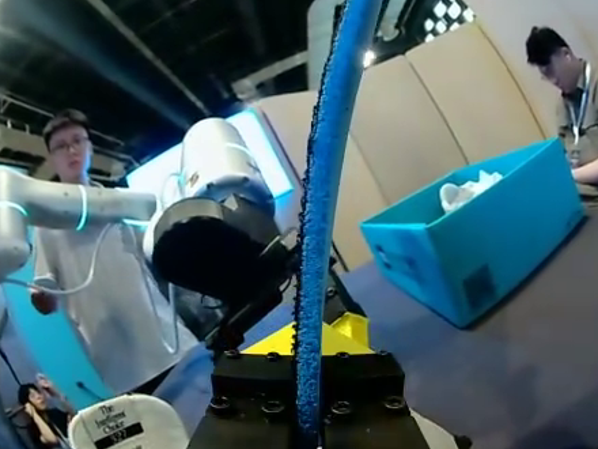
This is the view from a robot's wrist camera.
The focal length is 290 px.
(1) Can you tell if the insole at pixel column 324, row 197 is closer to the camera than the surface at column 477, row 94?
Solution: Yes.
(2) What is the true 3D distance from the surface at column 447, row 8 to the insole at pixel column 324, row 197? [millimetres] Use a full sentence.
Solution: The insole at pixel column 324, row 197 lies at a distance from the surface at column 447, row 8 of about 5524 millimetres.
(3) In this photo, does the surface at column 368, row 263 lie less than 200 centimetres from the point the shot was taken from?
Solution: Yes.
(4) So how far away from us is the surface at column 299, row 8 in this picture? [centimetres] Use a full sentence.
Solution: In camera coordinates, the surface at column 299, row 8 has a depth of 416.2 centimetres.
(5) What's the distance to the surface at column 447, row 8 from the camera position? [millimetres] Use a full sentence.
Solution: In camera coordinates, the surface at column 447, row 8 has a depth of 3353 millimetres.
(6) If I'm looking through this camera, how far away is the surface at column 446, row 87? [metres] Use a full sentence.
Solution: The surface at column 446, row 87 appears at a camera distance of 2.022 metres.
